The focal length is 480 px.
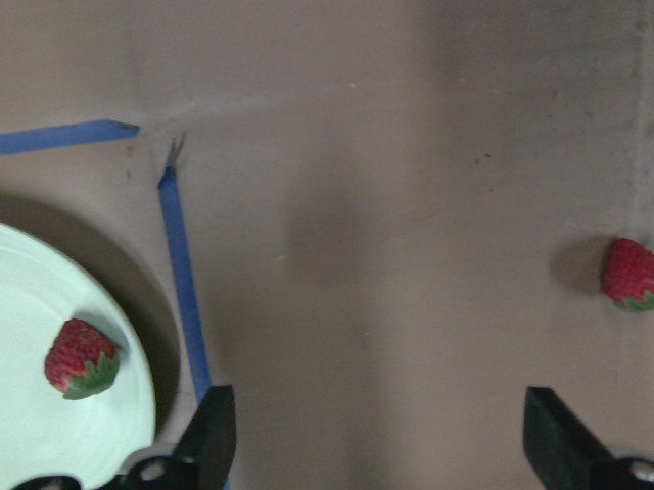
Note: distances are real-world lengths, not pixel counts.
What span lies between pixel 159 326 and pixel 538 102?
228 millimetres

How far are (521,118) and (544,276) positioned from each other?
8.8 centimetres

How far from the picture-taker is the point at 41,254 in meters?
0.23

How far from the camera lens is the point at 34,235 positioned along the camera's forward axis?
0.785ft

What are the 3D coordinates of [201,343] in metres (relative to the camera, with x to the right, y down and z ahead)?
(-0.073, 0.054, 0.260)

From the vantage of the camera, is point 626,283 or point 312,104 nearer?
point 312,104

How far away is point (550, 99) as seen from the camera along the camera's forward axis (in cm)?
24.0

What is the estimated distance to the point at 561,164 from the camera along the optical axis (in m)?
0.25

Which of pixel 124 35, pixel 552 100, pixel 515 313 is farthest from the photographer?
pixel 515 313

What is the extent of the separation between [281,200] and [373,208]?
48 millimetres

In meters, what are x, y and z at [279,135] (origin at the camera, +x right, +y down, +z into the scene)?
(-0.028, -0.054, 0.235)

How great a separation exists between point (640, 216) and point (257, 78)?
0.714 feet

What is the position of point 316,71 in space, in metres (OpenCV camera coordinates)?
(-0.009, -0.083, 0.229)

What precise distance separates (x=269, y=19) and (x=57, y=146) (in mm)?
118

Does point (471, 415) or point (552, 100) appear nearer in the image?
point (552, 100)

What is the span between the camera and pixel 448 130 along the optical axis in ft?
0.79

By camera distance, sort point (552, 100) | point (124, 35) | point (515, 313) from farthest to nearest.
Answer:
1. point (515, 313)
2. point (552, 100)
3. point (124, 35)

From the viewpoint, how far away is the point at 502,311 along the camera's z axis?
27.0 cm

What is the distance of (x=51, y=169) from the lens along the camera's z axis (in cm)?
23.2

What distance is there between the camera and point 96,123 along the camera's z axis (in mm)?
228

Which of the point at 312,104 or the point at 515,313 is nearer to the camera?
the point at 312,104

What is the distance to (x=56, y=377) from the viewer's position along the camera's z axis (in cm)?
22.4

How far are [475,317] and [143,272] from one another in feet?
0.60
